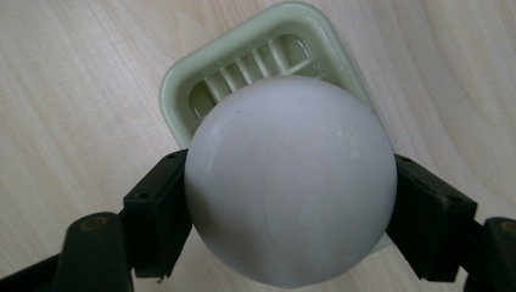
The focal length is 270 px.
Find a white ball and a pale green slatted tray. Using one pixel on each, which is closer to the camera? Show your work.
White ball: pixel (289, 179), depth ≈ 7.0 cm
Pale green slatted tray: pixel (181, 91), depth ≈ 12.0 cm
Depths: 7.0 < 12.0
Closer to the camera: white ball
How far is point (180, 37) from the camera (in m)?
0.146
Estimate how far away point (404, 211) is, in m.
0.080
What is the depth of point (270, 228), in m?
0.072
